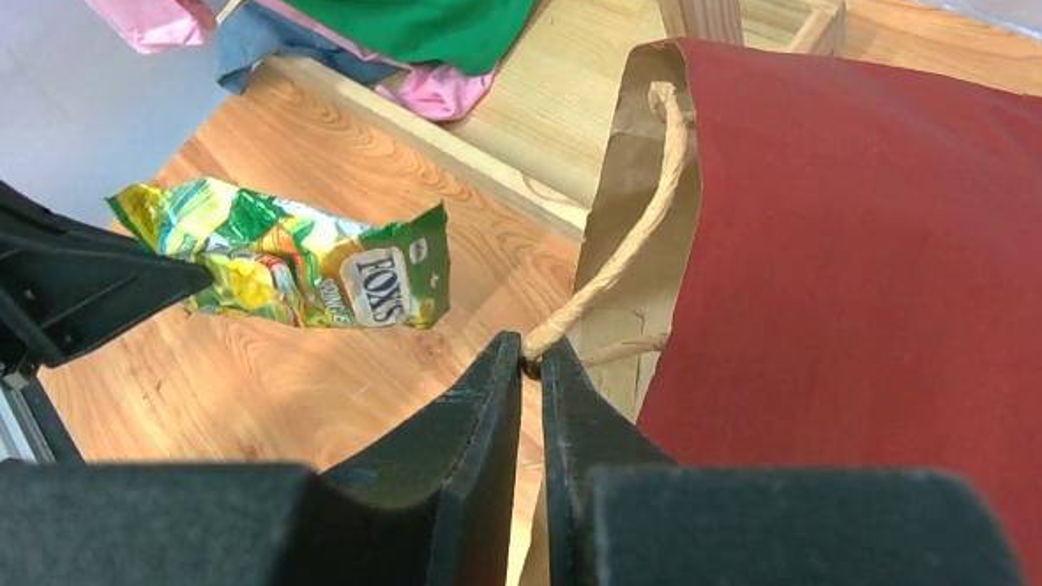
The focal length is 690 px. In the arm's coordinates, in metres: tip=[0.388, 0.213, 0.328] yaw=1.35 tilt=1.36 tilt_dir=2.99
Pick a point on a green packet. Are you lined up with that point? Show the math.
Green packet: pixel (292, 263)
Going straight down, the gripper lands at: (700, 521)
Error right in the picture ≈ -0.170 m
Error up in the picture ≈ 0.105 m
Picture right, in the arm's axes = (cos(yaw), sin(yaw)) = (cos(1.35), sin(1.35)) = (0.219, 0.976)
Picture up, in the arm's axes = (-sin(yaw), cos(yaw)) = (-0.976, 0.219)
Move = error right × picture right + error up × picture up = -0.170 × (0.219, 0.976) + 0.105 × (-0.976, 0.219) = (-0.140, -0.143) m
Target = tip + move = (0.388, 0.213) + (-0.140, -0.143) = (0.248, 0.070) m
Length of the move = √((-0.140)² + (-0.143)²) = 0.200 m
Lined up (within 0.02 m)? 0.200 ≥ 0.02, so no
